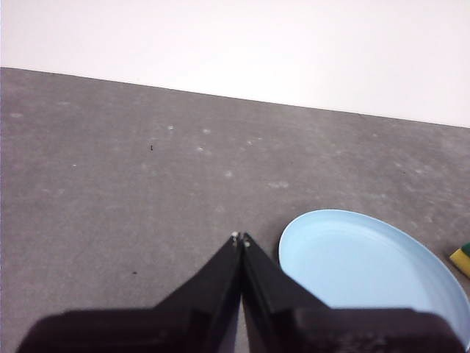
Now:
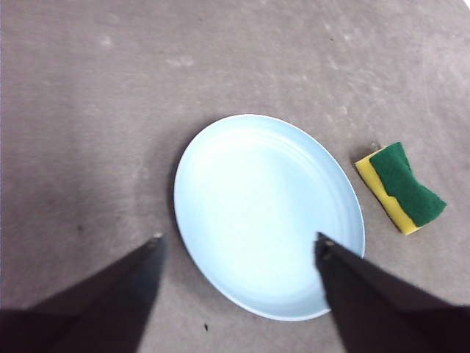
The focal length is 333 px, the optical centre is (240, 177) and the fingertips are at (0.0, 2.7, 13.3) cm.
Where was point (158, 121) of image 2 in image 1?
[264, 217]
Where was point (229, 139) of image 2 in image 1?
[319, 229]
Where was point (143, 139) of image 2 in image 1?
[254, 227]
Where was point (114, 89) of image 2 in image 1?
[234, 198]
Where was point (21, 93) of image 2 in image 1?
[177, 199]
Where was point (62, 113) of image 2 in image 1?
[201, 210]
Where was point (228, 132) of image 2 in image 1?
[317, 223]
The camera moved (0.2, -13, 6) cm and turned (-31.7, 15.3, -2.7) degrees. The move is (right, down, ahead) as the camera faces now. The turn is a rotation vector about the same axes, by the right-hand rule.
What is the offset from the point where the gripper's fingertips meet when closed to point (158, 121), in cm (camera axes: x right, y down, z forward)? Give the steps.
In image 1: (264, 217)
Lens distortion: small
Without the rotation = (264, 217) rotated by (31.7, -15.3, 2.7) degrees = (172, 19)
Parallax in y = 19 - 121 = -102 px
Pixels from centre = 19 - 177 = -158 px
Depth = (focal length * move down - pixels from centre * move ahead) / parallax = (333 * (-13) - (-158) * 6) / (-102) = (-4329 - (-948)) / (-102) = -3381 / (-102) = 33.1 cm
Right of the camera = (x - centre x) * depth / focal length = (158 - 240) * 33.1 / 333 = -8.2 cm
Down from the camera = (y - centre y) * depth / focal length = (121 - 177) * 33.1 / 333 = -5.6 cm
From the fingertips = (right, down, depth) - fingertips = (-8.2, -5.6, 33.1) - (0.0, 2.7, 13.3) = (-8.2, -8.3, 19.8) cm
Between the fingers? no
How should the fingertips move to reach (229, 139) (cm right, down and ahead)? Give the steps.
In image 1: (319, 229)
Lens distortion: small
Without the rotation = (319, 229) rotated by (31.7, -15.3, 2.7) degrees = (231, 39)
Parallax in y = 39 - 139 = -100 px
Pixels from centre = 39 - 177 = -138 px
Depth = (focal length * move down - pixels from centre * move ahead) / parallax = (333 * (-13) - (-138) * 6) / (-100) = (-4329 - (-828)) / (-100) = -3501 / (-100) = 35.0 cm
Right of the camera = (x - centre x) * depth / focal length = (229 - 240) * 35.0 / 333 = -1.2 cm
Down from the camera = (y - centre y) * depth / focal length = (139 - 177) * 35.0 / 333 = -4.0 cm
From the fingertips = (right, down, depth) - fingertips = (-1.2, -4.0, 35.0) - (0.0, 2.7, 13.3) = (-1.2, -6.7, 21.7) cm
Between the fingers? no
